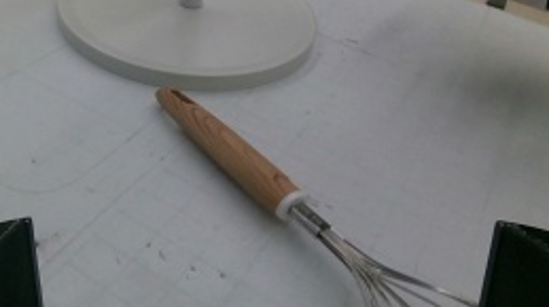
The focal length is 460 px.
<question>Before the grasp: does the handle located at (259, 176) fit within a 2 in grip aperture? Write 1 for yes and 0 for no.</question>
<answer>1</answer>
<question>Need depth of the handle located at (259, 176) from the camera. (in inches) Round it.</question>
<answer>9</answer>
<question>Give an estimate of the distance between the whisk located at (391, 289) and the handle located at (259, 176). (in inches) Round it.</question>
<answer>3</answer>
